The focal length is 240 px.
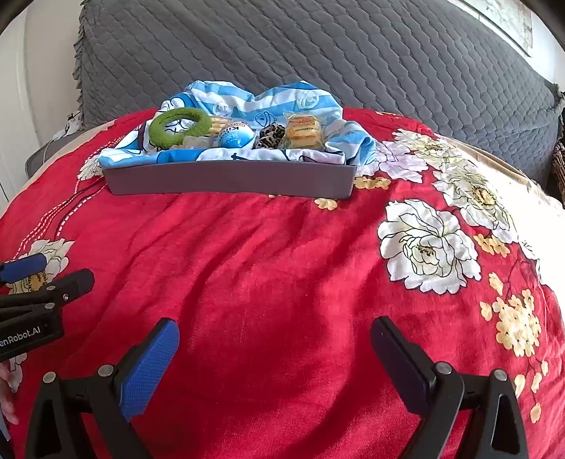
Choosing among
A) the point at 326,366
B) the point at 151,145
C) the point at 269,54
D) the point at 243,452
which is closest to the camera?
the point at 243,452

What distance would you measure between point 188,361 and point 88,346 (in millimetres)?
83

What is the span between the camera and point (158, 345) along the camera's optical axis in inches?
3.17

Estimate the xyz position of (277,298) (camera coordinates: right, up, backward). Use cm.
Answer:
(-0.3, -4.3, -14.3)

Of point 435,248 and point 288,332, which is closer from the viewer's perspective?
point 288,332

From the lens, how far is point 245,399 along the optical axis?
93mm

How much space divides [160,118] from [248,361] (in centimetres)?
31.0

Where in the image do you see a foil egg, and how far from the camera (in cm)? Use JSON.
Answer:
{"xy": [235, 134], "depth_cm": 25.3}

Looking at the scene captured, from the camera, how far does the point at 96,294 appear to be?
143mm

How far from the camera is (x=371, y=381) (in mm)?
102

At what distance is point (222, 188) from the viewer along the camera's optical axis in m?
0.237

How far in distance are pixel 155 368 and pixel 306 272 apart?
0.113 m

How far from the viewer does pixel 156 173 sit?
23.0 cm

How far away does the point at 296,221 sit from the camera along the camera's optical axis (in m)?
0.202

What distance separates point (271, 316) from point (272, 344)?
18 mm

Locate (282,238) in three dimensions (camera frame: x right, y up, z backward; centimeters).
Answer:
(0.0, -0.7, -18.3)

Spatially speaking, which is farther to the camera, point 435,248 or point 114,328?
point 435,248

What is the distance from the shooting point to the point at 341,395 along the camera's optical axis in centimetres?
9.9
